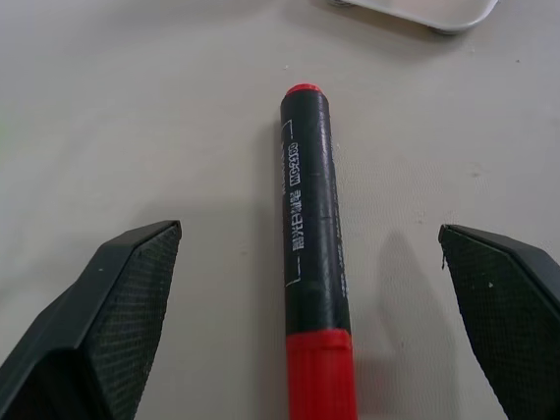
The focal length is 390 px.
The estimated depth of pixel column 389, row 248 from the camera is 12.3 centimetres.
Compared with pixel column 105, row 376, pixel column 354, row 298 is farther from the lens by 5.6 centimetres.
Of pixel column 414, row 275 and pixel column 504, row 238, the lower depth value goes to pixel column 504, row 238.
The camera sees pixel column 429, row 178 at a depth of 13.5 centimetres.
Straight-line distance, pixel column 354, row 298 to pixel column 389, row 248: 2.0 centimetres.
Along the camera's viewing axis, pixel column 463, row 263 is 8.9 centimetres out.
